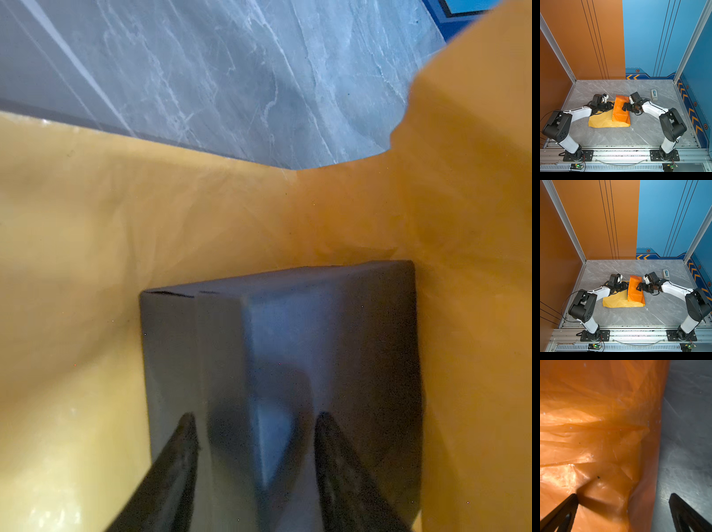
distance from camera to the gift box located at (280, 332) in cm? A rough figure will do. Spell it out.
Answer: nine centimetres
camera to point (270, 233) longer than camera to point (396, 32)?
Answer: no
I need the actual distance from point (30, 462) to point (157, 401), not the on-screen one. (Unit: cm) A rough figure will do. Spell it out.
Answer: four centimetres
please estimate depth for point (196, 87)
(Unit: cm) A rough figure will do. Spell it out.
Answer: sixteen centimetres
